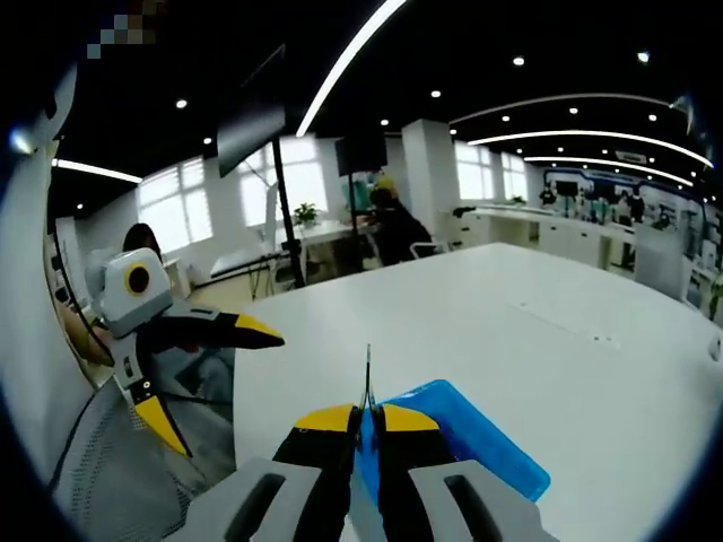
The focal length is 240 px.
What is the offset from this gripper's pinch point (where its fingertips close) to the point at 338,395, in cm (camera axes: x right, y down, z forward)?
(-4.0, 8.1, 17.5)

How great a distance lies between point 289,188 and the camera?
3.81 meters

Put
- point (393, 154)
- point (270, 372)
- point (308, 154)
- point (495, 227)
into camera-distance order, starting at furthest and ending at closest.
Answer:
point (393, 154)
point (308, 154)
point (495, 227)
point (270, 372)

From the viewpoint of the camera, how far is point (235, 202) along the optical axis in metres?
3.50

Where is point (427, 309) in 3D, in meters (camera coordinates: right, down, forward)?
(0.136, 0.042, 0.505)

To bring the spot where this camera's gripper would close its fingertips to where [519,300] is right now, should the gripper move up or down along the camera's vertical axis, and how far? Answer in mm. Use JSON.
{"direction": "up", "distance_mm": 38}

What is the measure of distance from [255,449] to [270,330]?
160 mm

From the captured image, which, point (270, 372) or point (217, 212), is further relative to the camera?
point (217, 212)

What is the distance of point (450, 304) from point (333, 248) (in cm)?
234.7

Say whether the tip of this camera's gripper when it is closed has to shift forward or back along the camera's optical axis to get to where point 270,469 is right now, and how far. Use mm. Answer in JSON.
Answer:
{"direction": "back", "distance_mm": 77}

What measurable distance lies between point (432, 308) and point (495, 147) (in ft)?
21.67

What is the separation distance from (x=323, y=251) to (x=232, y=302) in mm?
1392

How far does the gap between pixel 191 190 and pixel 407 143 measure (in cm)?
400.9

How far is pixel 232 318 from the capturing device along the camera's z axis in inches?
7.51

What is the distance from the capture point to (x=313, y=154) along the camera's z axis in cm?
381.2

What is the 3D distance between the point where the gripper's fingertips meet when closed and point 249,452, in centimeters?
20.8

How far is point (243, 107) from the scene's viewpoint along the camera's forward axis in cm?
62.1

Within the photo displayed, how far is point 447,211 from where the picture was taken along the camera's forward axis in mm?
3650

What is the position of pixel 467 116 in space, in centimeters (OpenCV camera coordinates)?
(179.9, -306.6, 308.8)

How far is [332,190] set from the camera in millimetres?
4153

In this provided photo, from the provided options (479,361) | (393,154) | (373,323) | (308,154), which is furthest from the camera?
(393,154)

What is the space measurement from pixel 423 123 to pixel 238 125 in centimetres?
374.3

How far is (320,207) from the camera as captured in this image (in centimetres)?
414.5

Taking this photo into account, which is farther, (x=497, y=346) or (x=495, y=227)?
(x=495, y=227)

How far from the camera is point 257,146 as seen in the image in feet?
2.05

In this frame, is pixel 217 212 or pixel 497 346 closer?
pixel 497 346

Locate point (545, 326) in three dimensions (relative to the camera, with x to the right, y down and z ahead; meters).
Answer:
(0.351, 0.071, 0.365)
